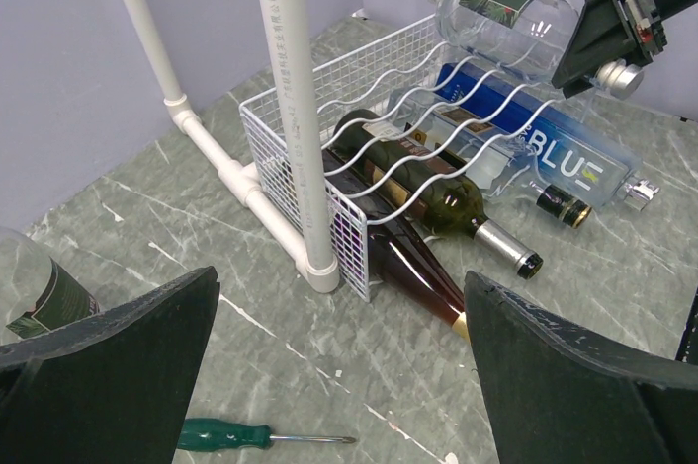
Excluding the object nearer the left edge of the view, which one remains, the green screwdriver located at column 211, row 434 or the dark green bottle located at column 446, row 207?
the dark green bottle
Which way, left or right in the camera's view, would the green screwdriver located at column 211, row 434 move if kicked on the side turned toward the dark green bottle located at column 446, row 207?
left
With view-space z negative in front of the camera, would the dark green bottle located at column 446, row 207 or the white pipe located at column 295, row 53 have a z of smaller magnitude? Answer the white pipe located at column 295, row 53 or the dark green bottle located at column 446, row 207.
the white pipe
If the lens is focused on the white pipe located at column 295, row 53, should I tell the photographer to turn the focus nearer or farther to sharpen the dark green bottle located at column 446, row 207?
farther
